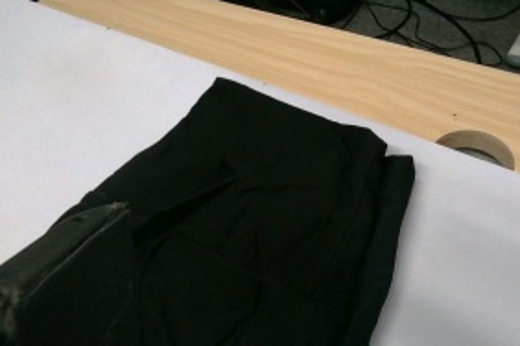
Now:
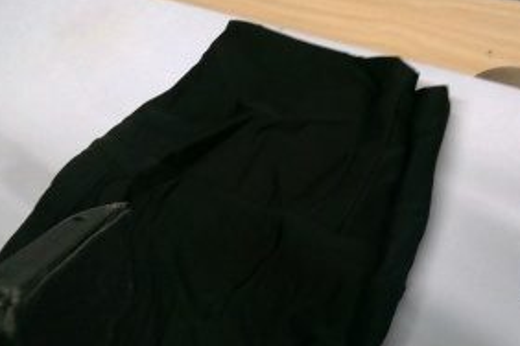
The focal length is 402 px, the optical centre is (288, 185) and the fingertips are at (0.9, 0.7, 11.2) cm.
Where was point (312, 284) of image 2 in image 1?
[286, 344]
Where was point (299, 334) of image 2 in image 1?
out of view
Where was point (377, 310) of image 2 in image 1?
out of view
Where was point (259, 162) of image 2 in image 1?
[241, 224]
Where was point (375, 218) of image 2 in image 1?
[343, 283]
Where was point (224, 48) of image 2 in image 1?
[210, 105]
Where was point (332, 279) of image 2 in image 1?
[304, 340]
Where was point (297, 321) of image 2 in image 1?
out of view
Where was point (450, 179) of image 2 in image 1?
[412, 245]
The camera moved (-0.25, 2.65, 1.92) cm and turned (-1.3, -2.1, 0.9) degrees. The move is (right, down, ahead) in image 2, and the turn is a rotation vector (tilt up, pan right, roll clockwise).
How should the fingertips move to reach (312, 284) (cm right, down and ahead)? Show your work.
Match in image 1: (286, 344)
Lens distortion: small
With the camera's turn undone = (286, 344) rotated by (1.3, 2.1, -0.9) degrees = (303, 334)
Shift in y = 334 - 284 = 50 px
Pixels from centre = 334 - 185 = 149 px
Depth = (focal length * move down - pixels from centre * move ahead) / shift = (402 * 2.65 - 149 * 1.92) / 50 = (1065.3 - 286.08) / 50 = 779.22 / 50 = 15.6 cm
Right of the camera = (x - centre x) * depth / focal length = (312 - 288) * 15.6 / 402 = 0.9 cm
Down from the camera = (y - centre y) * depth / focal length = (284 - 185) * 15.6 / 402 = 3.8 cm
From the fingertips = (right, down, depth) - fingertips = (0.9, 3.8, 15.6) - (0.9, 0.7, 11.2) = (0.0, 3.1, 4.4) cm
Between the fingers? no
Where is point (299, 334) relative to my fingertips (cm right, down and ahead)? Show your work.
Match in image 1: out of view, so can't triangulate
Depth by eye ~ 15.0 cm
Right of the camera = (x - centre x) * depth / focal length = (299 - 288) * 15.0 / 402 = 0.4 cm
Down from the camera = (y - centre y) * depth / focal length = (334 - 185) * 15.0 / 402 = 5.6 cm
From the fingertips = (right, down, depth) - fingertips = (0.4, 5.6, 15.0) - (0.9, 0.7, 11.2) = (-0.5, 4.9, 3.8) cm
Between the fingers? no
